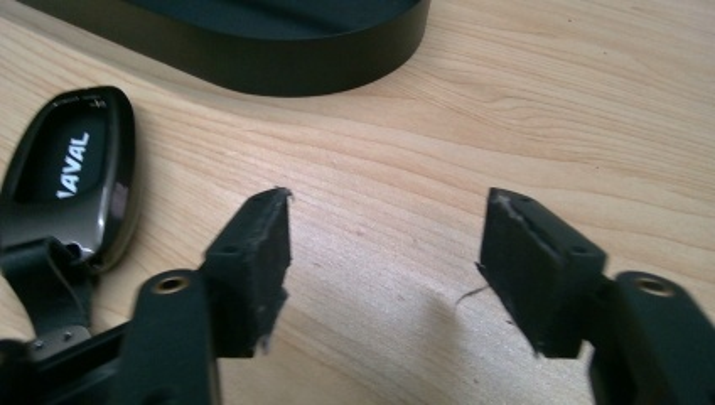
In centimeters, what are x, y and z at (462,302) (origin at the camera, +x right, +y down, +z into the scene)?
(3.5, 3.3, 12.1)

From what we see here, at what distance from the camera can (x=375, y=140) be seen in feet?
0.524

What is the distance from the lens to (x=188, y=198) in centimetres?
13.9

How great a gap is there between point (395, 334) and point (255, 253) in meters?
0.063

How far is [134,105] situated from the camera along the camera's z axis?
6.49 inches

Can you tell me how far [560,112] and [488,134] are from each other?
4.2cm

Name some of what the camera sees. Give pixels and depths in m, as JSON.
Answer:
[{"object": "glossy black oval key fob", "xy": [73, 174], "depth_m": 0.130}]

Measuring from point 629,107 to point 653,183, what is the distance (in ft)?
0.160

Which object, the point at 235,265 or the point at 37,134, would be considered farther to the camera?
the point at 37,134

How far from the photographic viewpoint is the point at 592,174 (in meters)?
0.155

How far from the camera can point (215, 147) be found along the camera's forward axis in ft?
0.503

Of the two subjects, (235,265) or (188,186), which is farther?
(188,186)

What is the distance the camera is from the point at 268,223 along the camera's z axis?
0.259 ft

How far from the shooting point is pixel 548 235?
0.070 metres

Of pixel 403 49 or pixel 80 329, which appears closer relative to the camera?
pixel 80 329

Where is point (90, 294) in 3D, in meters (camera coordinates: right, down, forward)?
(-0.081, 0.028, 0.111)

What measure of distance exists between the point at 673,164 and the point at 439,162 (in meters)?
0.106

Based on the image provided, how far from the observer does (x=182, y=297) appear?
0.062m
